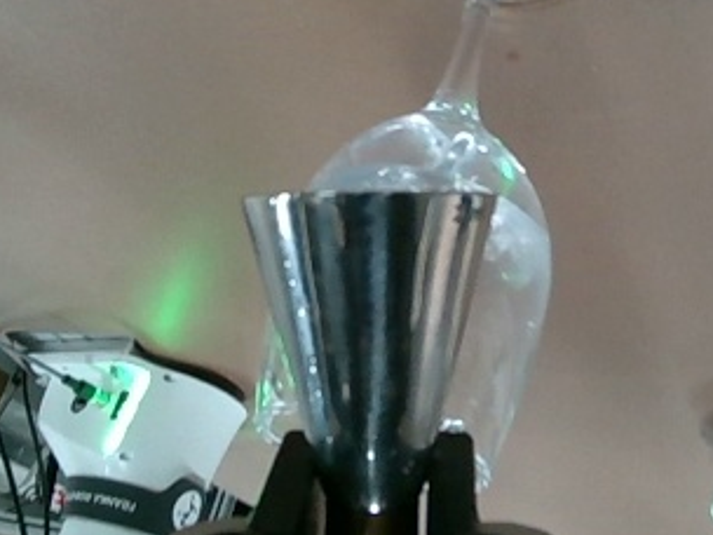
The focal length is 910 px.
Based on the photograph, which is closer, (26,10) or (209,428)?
(26,10)

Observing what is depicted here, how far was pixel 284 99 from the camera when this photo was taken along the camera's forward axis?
0.45 metres

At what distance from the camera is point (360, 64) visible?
0.41m

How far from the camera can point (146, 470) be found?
0.85 m

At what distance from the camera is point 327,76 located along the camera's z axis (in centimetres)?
42.8

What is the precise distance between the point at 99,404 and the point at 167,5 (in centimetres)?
54.4

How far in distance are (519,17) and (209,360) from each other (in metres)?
0.56

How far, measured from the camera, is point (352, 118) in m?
0.45

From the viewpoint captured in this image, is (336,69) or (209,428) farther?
(209,428)

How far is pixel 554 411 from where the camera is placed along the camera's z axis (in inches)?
29.52

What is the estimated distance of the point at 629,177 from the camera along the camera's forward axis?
43.7cm

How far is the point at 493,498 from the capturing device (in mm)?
1042

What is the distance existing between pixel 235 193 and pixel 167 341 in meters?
0.31

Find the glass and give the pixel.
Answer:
[514, 261]

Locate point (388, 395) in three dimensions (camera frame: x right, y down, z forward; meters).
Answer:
(0.005, 0.018, 0.136)

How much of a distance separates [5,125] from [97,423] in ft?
1.29

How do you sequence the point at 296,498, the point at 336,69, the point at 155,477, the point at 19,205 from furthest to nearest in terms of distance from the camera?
the point at 155,477
the point at 19,205
the point at 336,69
the point at 296,498

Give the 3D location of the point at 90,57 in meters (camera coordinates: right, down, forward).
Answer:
(-0.135, -0.107, 0.464)

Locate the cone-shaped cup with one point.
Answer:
(371,296)
